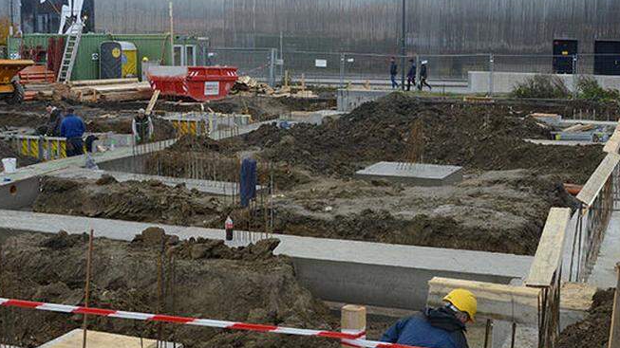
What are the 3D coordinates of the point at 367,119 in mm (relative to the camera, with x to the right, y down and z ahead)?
(1554, -1445, 24955)

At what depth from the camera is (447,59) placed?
4663 cm

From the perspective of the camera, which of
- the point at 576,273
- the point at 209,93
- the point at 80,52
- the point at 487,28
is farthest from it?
the point at 487,28

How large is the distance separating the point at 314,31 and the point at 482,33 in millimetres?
8961

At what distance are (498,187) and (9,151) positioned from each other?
11749 millimetres

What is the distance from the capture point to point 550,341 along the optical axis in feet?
24.8

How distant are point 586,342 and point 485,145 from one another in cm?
1443

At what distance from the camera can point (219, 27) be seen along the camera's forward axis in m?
52.2

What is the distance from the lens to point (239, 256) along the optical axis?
11806 mm

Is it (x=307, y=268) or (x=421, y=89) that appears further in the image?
(x=421, y=89)

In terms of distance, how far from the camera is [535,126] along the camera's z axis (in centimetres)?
2494

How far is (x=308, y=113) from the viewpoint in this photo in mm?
30843

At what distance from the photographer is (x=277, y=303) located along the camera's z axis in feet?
35.7

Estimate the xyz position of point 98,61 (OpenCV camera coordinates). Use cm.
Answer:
(-903, -482, 4067)

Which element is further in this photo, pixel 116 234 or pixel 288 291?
pixel 116 234

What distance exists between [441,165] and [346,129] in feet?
14.6

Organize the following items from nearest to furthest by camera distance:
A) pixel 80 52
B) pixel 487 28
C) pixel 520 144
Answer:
pixel 520 144
pixel 80 52
pixel 487 28

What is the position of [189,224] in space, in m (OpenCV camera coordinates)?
(-1.89, 0.80, 14.80)

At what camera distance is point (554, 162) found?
1952 centimetres

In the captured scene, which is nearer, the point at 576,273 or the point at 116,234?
the point at 576,273

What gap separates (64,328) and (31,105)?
2264 centimetres

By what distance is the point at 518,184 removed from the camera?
55.5ft

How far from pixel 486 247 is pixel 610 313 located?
5042mm
